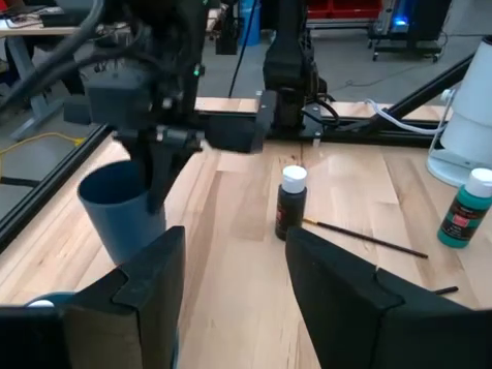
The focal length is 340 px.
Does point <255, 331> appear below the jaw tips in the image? Yes.
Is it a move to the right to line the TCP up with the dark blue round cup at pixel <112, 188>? no
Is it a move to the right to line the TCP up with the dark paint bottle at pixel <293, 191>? yes
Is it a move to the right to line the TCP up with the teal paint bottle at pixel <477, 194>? yes
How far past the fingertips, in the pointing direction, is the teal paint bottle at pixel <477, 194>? In the pointing direction, the distance still to close between the jaws and the teal paint bottle at pixel <477, 194> is 244 millimeters.
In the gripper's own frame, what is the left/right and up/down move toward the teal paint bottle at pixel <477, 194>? The in-plane displacement from the gripper axis to the teal paint bottle at pixel <477, 194> amounts to 286 millimeters to the right and 78 millimeters down.
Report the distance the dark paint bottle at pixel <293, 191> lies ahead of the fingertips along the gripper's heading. The axial distance from the jaws to the dark paint bottle at pixel <293, 191> is 264 millimeters.
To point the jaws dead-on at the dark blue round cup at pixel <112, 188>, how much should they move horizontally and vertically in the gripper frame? To line the gripper up with the dark blue round cup at pixel <112, 188> in its own frame, it should move 117 millimeters to the left and 75 millimeters down.
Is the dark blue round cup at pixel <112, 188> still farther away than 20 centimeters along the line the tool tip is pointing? yes
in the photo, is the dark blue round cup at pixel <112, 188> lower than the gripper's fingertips No.
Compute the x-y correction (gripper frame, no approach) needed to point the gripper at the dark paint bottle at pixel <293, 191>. To center the dark paint bottle at pixel <293, 191> on the tool axis, the gripper moves 87 millimeters to the right and 83 millimeters down.
